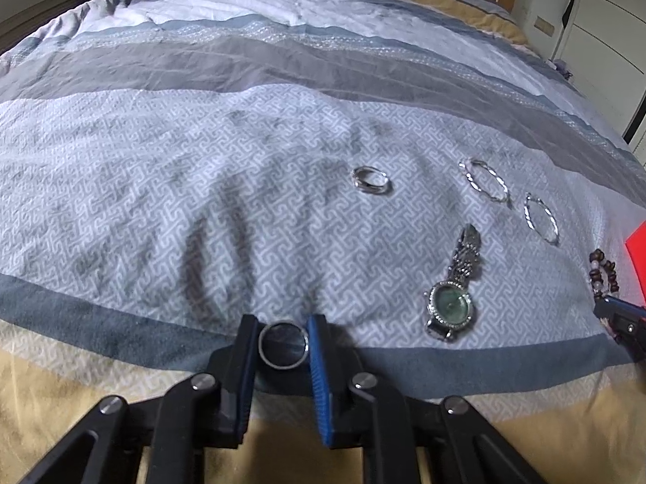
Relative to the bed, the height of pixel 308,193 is 0.0 centimeters.
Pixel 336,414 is 2.7 centimeters above the bed.
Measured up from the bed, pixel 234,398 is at 2.4 centimeters.
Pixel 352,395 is 2.4 centimeters above the bed.
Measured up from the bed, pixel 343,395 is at 2.4 centimeters.
